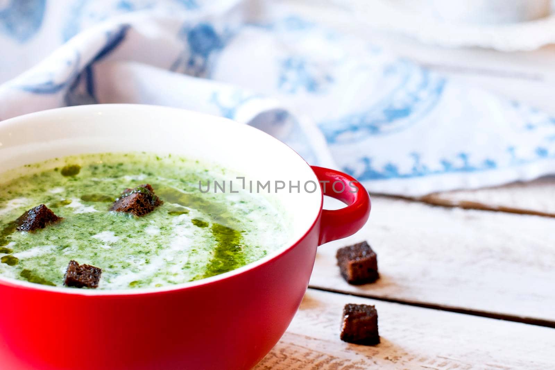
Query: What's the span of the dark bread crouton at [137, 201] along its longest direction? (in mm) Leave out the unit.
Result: 18
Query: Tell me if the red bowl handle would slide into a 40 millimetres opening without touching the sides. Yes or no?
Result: yes
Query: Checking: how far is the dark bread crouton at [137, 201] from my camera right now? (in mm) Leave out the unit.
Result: 355
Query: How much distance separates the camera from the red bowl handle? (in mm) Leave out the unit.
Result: 329
